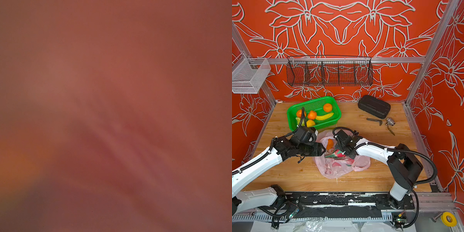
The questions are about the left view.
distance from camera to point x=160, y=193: 5.3 centimeters
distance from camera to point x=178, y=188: 5.7 centimeters
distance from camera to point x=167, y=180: 5.6 centimeters
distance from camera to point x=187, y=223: 5.4 centimeters
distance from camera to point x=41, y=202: 5.4 centimeters
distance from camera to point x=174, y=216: 5.2 centimeters
